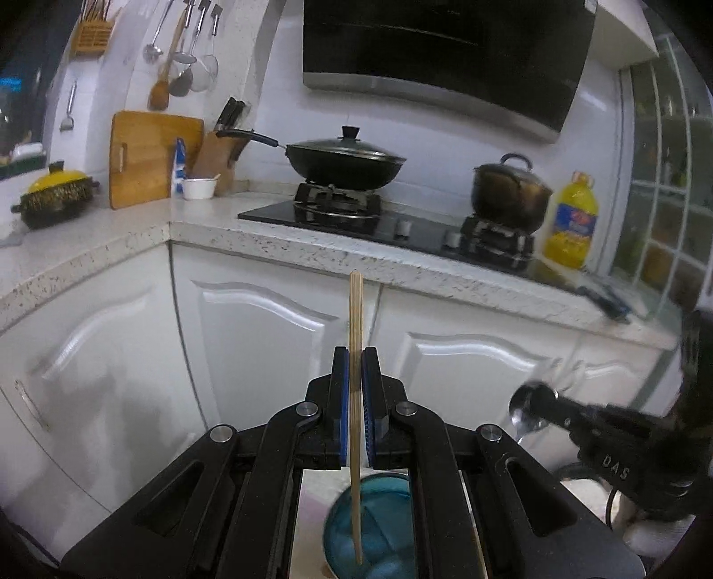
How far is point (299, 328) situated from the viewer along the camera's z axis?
0.507 metres

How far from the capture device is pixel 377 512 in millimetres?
204

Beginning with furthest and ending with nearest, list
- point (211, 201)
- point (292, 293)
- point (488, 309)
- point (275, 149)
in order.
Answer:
point (275, 149), point (211, 201), point (292, 293), point (488, 309)

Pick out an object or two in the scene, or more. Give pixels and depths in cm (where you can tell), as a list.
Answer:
- speckled counter [312, 245]: 41.5 cm
- wok [343, 161]: 56.2 cm
- teal-lined utensil cup [379, 535]
- wooden chopstick [355, 312]

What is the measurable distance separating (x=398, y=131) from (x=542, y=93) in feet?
1.756

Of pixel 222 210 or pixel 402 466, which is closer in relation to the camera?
pixel 402 466

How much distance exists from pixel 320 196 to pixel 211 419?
748mm

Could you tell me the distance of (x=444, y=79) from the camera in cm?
62.3

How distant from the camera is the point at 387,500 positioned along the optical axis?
208 mm

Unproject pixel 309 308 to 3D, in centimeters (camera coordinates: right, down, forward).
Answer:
(-7.8, 3.1, 48.8)

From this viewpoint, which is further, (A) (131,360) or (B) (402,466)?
(A) (131,360)

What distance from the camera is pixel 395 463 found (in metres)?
0.067

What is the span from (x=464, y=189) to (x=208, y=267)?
2.732ft

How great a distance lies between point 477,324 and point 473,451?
1.399 feet

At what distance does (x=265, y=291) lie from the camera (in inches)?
19.27

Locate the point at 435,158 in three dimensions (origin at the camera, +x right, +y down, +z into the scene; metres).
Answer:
(0.284, -0.457, 0.839)

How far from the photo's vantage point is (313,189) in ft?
2.316

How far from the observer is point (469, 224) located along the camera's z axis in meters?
0.665
